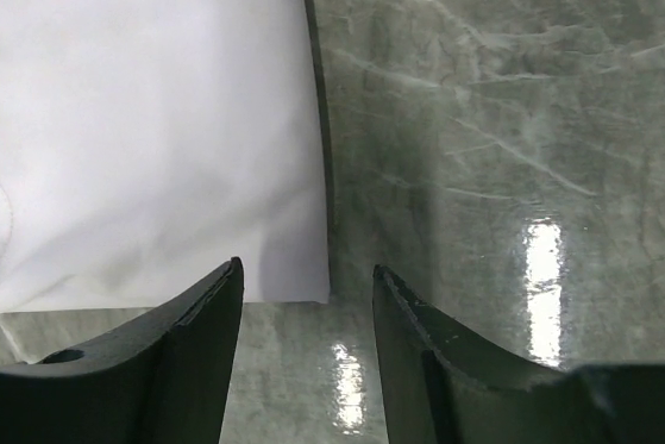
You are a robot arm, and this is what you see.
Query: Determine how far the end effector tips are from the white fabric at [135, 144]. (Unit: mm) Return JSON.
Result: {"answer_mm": 87}
